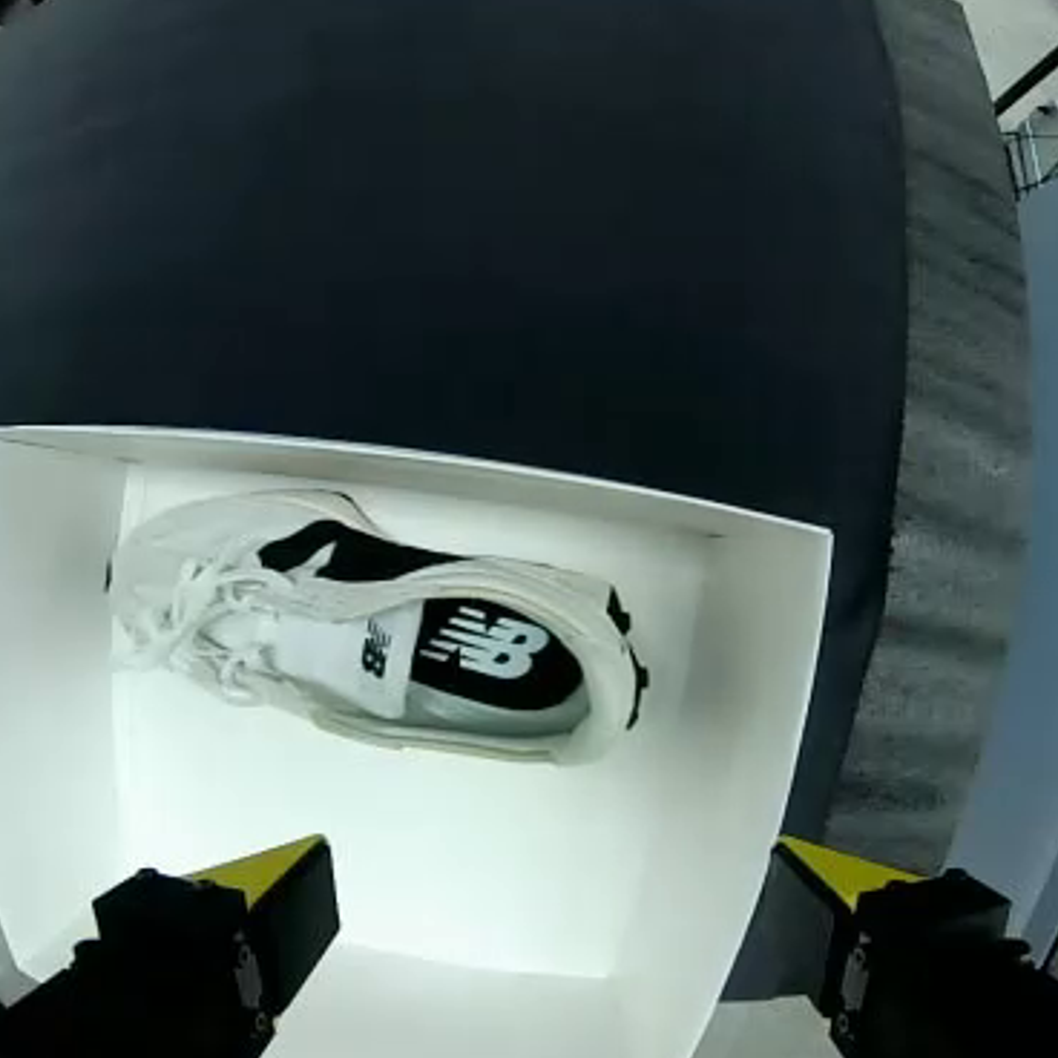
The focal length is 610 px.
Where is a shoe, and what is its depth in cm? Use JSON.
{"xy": [283, 602], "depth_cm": 24.3}
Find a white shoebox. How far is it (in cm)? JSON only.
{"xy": [518, 978], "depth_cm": 35.0}
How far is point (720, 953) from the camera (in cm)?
21.7
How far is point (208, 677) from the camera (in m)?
0.245
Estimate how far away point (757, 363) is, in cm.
31.8
